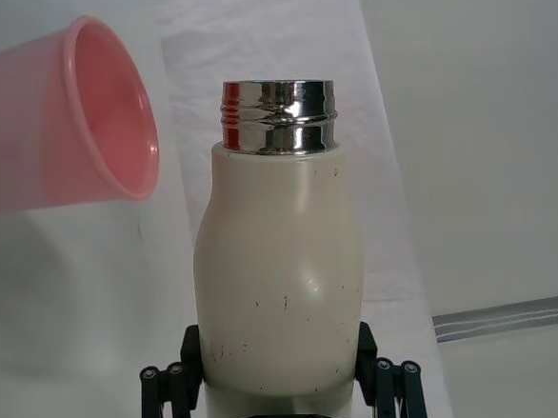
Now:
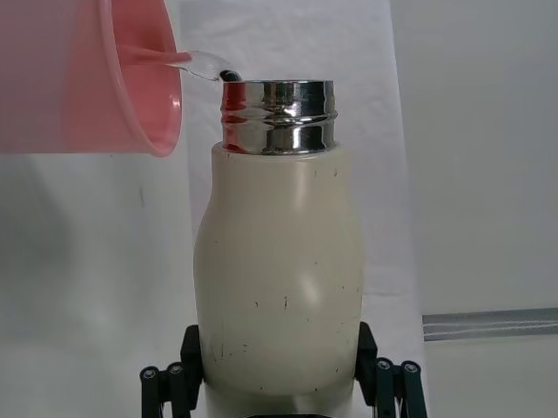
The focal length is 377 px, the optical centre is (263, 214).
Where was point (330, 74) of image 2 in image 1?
hidden
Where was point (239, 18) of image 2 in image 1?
[220, 47]
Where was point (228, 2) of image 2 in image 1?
[207, 33]
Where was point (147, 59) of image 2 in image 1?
[121, 111]
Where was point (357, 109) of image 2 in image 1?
[343, 120]
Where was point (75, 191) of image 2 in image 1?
[72, 236]
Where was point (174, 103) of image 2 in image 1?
[151, 148]
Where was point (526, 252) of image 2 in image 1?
[531, 242]
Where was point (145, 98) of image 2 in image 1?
[123, 147]
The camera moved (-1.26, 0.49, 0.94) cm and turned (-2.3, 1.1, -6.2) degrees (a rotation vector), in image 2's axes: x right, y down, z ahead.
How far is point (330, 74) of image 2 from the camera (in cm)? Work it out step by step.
Match in image 1: hidden, so can't triangulate
Depth ≈ 55.6 cm
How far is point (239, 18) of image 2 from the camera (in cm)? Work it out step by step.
Match in image 1: (220, 47)
Lens distortion: small
Without the rotation = (220, 47) rotated by (2.3, -1.1, 6.2) degrees = (231, 24)
Disparity in x = 231 - 239 = -8 px, too small to triangulate
Depth ≈ 56.9 cm
